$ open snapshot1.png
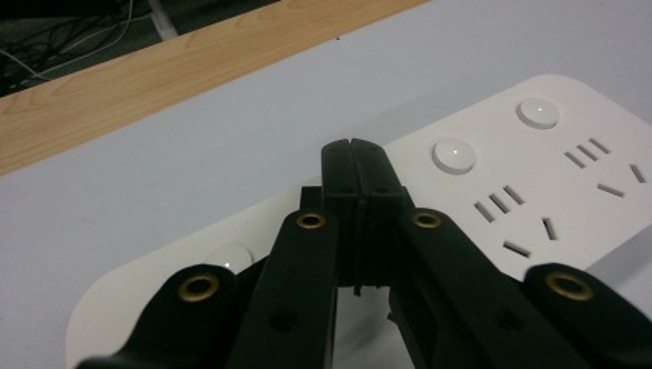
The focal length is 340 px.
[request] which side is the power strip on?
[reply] right
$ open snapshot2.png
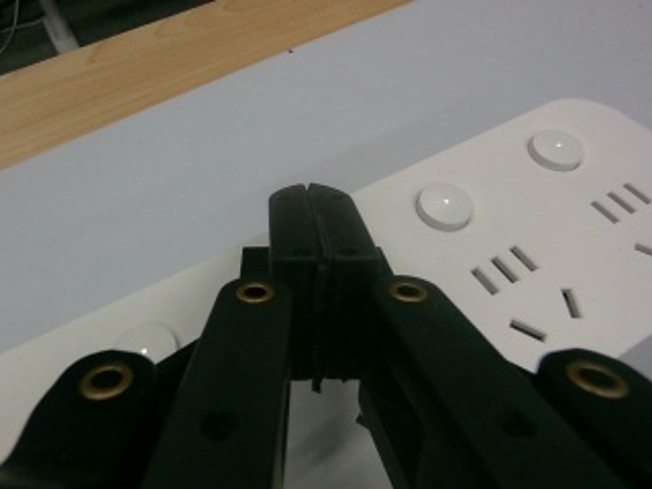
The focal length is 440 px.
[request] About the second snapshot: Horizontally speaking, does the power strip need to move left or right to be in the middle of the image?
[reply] left
